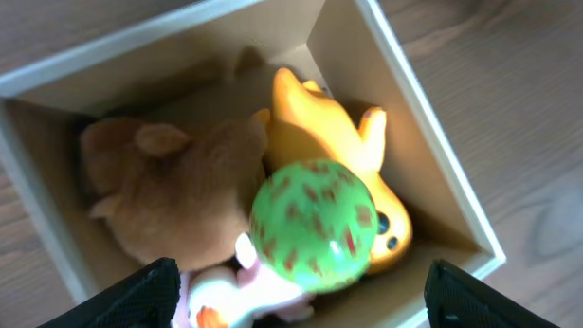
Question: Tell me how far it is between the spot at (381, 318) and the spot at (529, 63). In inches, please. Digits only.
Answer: 11.8

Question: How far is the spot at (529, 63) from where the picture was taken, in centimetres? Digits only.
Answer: 29.8

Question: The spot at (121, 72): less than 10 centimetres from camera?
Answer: no

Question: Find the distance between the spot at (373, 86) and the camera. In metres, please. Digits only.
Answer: 0.191

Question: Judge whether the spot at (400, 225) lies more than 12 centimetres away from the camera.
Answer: yes

